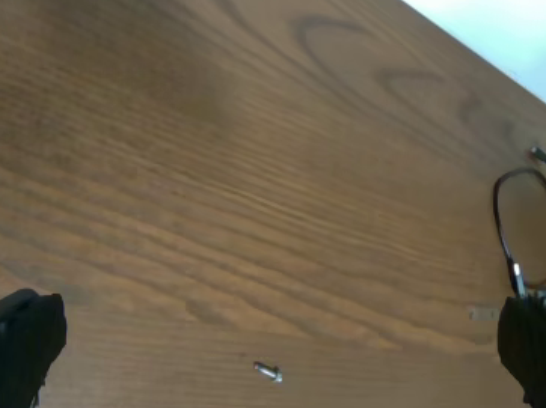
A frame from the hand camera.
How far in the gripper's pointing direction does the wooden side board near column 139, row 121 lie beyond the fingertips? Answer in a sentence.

Along the gripper's pointing direction, the wooden side board near column 139, row 121 lies ahead of the fingertips by 223 millimeters.

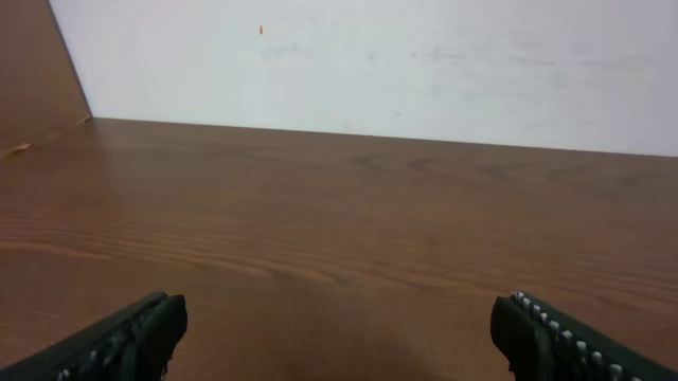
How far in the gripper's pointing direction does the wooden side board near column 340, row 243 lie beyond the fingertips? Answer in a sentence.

Along the gripper's pointing direction, the wooden side board near column 340, row 243 lies ahead of the fingertips by 233 millimeters.

